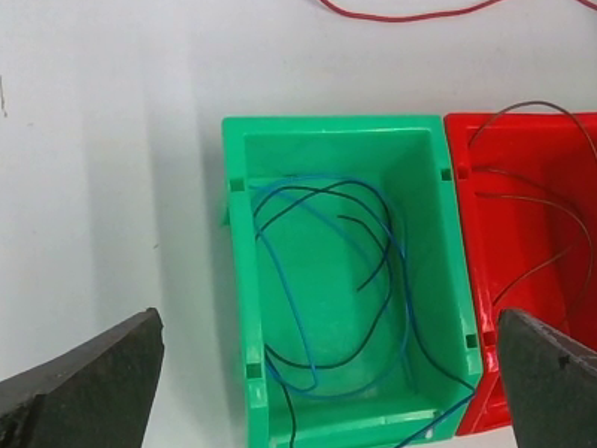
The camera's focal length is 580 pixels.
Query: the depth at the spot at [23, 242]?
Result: 13 inches
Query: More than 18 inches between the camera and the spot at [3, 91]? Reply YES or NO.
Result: NO
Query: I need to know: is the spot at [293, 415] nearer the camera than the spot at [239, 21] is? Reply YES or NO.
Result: YES
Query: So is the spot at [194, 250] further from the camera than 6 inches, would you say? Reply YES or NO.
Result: YES
